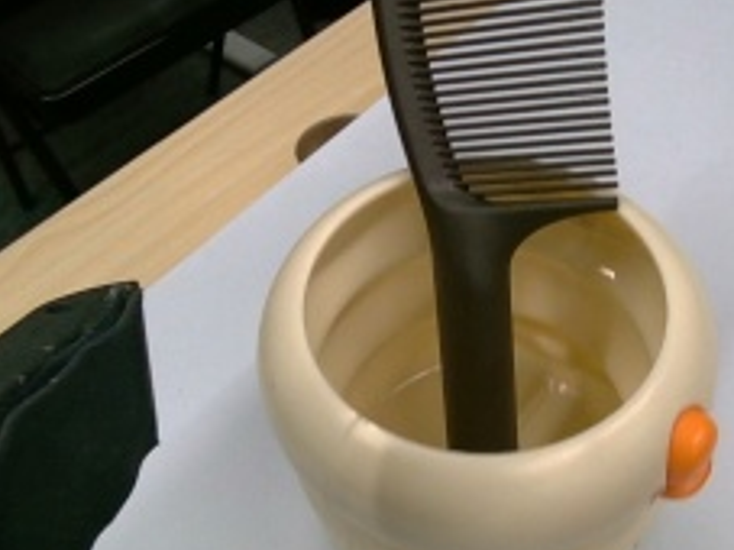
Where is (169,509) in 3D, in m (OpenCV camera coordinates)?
(-0.064, 0.077, 0.232)

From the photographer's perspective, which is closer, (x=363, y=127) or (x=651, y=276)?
(x=651, y=276)

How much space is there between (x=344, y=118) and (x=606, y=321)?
23.0 centimetres

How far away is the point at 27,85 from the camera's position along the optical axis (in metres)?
0.840

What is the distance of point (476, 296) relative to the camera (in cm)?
16.5

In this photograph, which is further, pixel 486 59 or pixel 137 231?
pixel 137 231

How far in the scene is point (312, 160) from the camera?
1.100ft

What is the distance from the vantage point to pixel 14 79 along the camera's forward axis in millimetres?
851

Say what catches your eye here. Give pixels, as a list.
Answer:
- dark comb (496, 118)

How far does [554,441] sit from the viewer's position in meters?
0.224

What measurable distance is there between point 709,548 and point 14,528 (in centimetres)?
19.9

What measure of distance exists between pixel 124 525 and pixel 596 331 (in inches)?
6.40

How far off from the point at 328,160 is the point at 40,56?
66.2cm

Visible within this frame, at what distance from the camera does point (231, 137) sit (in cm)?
39.0

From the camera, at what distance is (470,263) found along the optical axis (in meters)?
0.162

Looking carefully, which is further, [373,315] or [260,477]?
[260,477]

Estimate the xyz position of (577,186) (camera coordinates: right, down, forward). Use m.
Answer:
(0.048, -0.020, 0.157)

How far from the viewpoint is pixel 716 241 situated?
275 millimetres
